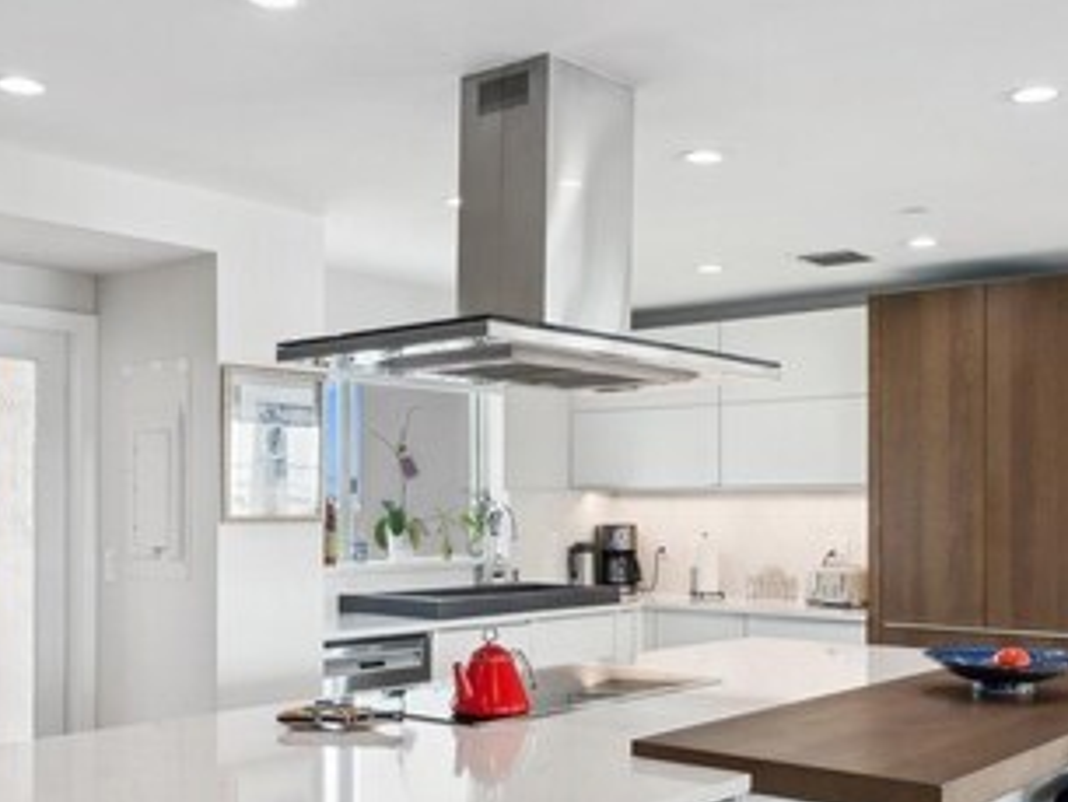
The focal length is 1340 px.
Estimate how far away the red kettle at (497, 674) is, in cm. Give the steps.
Edge pixels: (491, 635), (491, 722)
Real span ≈ 19.0 cm
Span in pixels = 722 − 635 = 87 px
Distance = focal length × real span ÷ span in pixels = 1340 × 19.0 ÷ 87 = 292.6 cm
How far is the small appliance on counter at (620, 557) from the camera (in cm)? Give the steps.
Edge pixels: (621, 522), (621, 592)
Real span ≈ 37.0 cm
Span in pixels = 592 − 522 = 70 px
Distance = focal length × real span ÷ span in pixels = 1340 × 37.0 ÷ 70 = 708.3 cm
